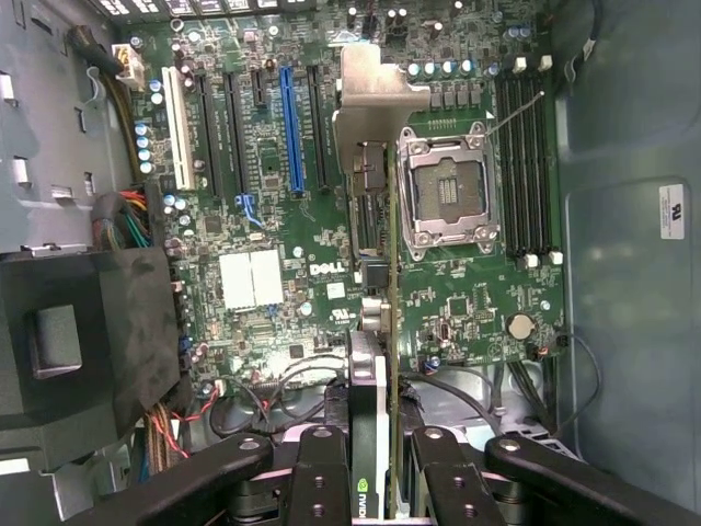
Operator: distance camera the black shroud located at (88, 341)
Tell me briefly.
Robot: Along the camera's viewing axis, the black shroud located at (88, 341) is 0.210 m out.
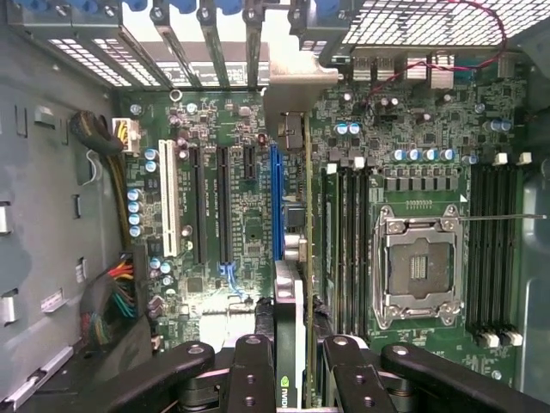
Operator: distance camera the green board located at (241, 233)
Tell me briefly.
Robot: Along the camera's viewing axis, the green board located at (241, 233) is 0.267 m out.
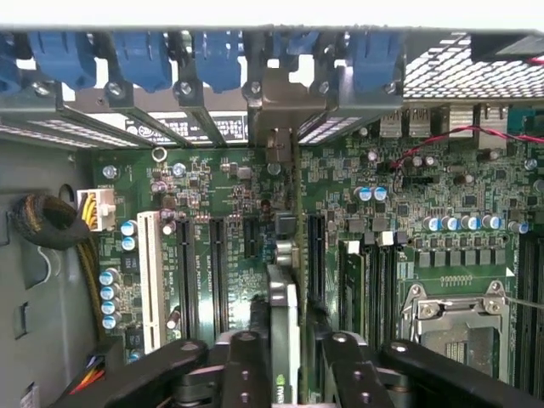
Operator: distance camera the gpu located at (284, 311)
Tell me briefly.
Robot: Along the camera's viewing axis, the gpu located at (284, 311) is 0.136 m out.
